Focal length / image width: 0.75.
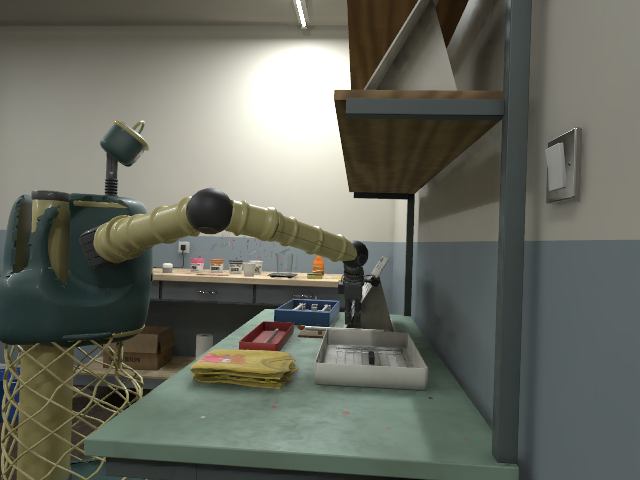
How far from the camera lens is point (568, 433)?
593 millimetres

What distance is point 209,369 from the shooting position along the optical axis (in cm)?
104.2

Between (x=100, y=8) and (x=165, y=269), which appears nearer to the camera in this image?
(x=165, y=269)

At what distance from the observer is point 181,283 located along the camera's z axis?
3064 mm

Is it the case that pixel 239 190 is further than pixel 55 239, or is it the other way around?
pixel 239 190

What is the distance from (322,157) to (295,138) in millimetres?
249

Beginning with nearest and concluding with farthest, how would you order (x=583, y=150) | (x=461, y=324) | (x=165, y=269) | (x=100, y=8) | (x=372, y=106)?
(x=583, y=150)
(x=372, y=106)
(x=461, y=324)
(x=165, y=269)
(x=100, y=8)

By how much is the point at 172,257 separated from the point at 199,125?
102.6 centimetres

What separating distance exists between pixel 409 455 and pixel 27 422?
137.7 cm

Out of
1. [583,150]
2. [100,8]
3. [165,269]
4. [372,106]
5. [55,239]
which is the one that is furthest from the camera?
[100,8]

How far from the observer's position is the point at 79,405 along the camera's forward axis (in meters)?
3.206

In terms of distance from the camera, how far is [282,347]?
4.634 ft

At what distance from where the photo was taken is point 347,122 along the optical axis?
2.965 ft

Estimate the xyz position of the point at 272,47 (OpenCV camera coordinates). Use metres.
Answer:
(-0.357, -1.448, 3.641)

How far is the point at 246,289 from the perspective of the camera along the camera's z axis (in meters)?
3.031

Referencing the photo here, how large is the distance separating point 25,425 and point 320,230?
45.16 inches

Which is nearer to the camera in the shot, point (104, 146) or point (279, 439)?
point (279, 439)

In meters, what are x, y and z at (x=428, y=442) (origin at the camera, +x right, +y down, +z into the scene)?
(0.175, 0.327, 0.781)

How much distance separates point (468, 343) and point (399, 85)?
61.3 centimetres

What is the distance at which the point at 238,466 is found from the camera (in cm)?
73.6

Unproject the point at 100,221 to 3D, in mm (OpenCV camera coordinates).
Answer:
(-737, -62, 1626)

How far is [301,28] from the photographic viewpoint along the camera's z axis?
3625mm

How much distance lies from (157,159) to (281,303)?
1.584 m
